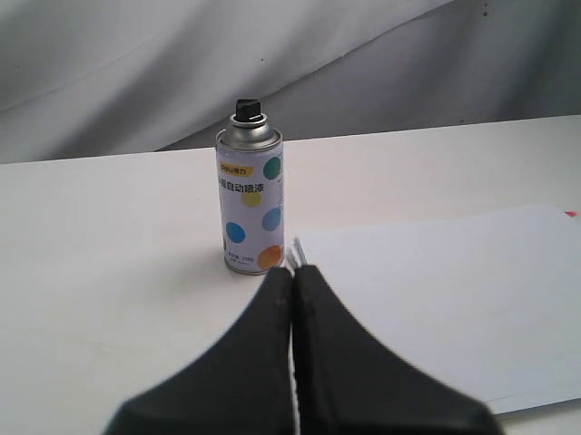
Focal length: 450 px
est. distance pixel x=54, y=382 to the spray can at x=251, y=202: 20 cm
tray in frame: no
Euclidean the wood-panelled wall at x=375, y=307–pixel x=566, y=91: can't see any wood-panelled wall
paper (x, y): x=445, y=290
